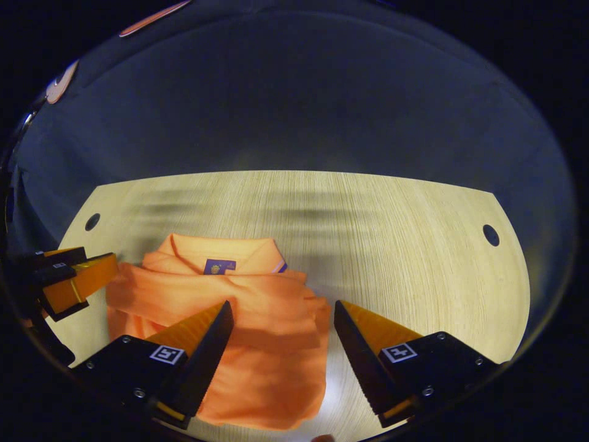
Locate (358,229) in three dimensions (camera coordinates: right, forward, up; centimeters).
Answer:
(8.9, 26.4, -1.4)

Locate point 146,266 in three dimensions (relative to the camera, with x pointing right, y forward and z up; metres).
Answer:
(-0.206, 0.210, -0.071)

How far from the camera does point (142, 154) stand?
0.28 meters

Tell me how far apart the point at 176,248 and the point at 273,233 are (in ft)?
0.46

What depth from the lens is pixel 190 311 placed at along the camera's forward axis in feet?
0.56

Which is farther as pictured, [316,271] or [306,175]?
[306,175]

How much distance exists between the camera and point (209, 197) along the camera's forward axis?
0.31m

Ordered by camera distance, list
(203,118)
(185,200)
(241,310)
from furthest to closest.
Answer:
(185,200), (203,118), (241,310)

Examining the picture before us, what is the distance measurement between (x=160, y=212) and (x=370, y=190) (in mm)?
372

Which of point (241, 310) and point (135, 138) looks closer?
point (241, 310)

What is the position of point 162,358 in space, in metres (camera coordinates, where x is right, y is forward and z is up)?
(-0.059, 0.052, -0.072)

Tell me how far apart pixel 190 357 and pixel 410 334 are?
12.5 centimetres

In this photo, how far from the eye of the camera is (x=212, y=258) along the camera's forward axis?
0.23 m

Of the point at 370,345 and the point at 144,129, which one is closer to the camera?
the point at 370,345

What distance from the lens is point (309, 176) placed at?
338 millimetres

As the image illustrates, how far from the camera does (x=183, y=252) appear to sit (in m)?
0.23

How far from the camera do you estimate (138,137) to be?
23.4cm

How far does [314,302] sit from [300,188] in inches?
7.97

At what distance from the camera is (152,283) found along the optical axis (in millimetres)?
188

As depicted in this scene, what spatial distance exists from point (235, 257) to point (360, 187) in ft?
0.78

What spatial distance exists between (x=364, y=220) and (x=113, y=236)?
44.3cm

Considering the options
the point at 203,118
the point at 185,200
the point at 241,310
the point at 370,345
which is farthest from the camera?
the point at 185,200

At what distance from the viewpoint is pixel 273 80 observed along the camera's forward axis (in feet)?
0.60
